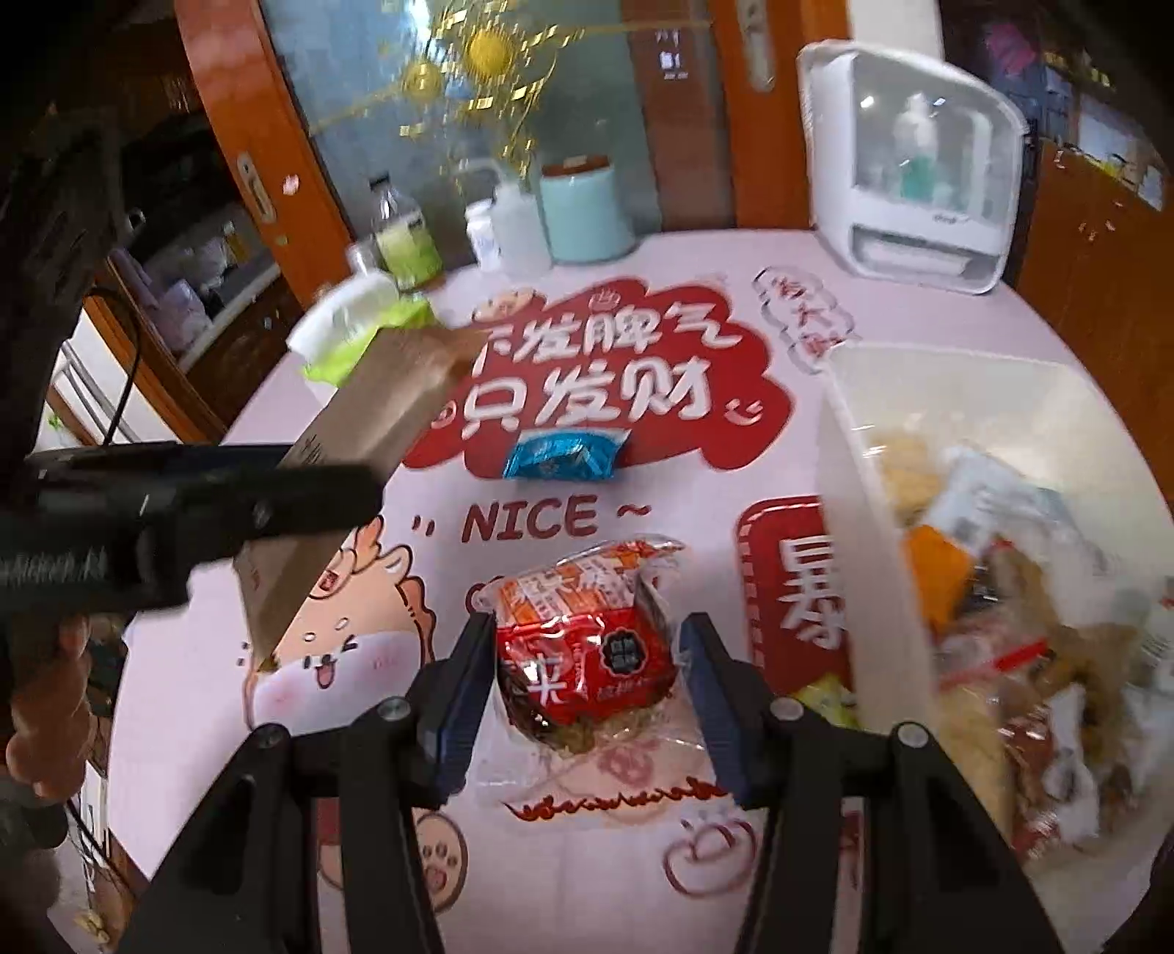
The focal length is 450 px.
A gripper closing on the blue wrapper snack needs an opening of about 36 mm.
The photo places the blue wrapper snack at a depth of 293 mm.
The vector from the red snack pack at (588, 646) to the bin at (866, 529) has a length of 145 mm.
The bin has a depth from the camera of 171 mm.
